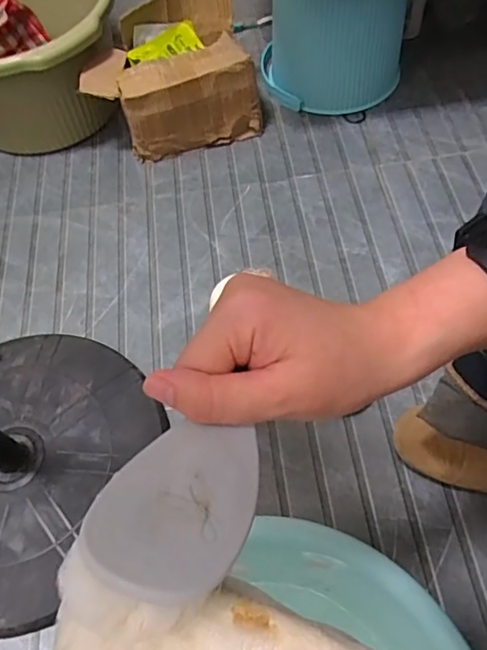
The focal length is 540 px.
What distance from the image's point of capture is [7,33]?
1.07m

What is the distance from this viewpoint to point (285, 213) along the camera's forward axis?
90.5 cm

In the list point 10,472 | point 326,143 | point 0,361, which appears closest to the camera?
point 10,472

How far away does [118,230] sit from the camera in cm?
92.5

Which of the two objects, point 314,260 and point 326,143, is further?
point 326,143

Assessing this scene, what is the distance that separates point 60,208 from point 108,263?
0.16m

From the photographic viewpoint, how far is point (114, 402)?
0.72 metres

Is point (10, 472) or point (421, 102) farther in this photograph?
point (421, 102)

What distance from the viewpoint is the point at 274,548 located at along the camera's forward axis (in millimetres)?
542

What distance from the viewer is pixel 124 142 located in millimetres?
1014

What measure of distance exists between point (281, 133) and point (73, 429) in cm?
64.8

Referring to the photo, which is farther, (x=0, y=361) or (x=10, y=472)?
(x=0, y=361)

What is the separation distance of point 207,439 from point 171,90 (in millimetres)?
801

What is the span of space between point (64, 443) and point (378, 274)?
1.683 ft

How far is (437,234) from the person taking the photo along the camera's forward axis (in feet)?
2.87

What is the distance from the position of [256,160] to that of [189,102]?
0.15 metres

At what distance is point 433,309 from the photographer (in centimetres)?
23.8

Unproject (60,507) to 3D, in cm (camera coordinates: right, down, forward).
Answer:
(-21.9, 21.8, 64.6)

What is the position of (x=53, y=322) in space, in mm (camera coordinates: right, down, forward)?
(-290, -5, 822)

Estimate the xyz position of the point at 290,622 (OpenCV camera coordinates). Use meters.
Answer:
(0.015, 0.096, 0.173)

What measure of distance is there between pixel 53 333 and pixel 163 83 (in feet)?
1.43

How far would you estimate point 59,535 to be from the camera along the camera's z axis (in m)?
0.63

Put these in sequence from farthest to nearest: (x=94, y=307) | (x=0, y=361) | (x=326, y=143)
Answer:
1. (x=326, y=143)
2. (x=94, y=307)
3. (x=0, y=361)
